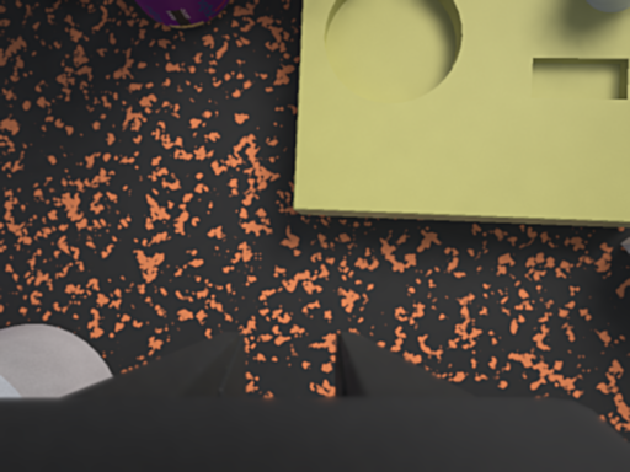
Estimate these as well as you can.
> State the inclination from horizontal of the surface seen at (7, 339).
90°
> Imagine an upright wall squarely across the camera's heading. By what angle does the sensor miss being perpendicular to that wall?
4°
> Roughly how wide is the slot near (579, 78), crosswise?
1.6 cm
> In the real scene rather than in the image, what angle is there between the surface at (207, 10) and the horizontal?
90°
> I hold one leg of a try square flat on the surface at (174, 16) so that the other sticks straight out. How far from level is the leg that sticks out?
0°
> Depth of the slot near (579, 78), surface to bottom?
0.5 cm
